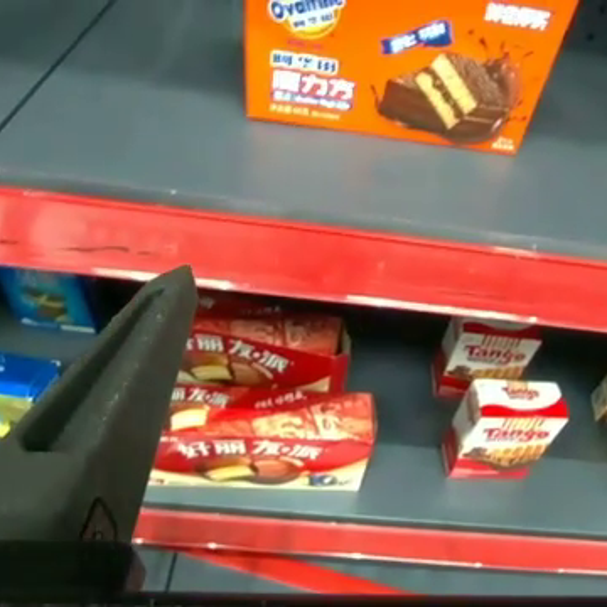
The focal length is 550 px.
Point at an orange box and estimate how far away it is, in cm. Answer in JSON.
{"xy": [408, 68], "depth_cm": 32.6}
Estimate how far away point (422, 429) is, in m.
0.688
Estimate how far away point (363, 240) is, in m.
0.298
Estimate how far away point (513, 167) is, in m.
0.357
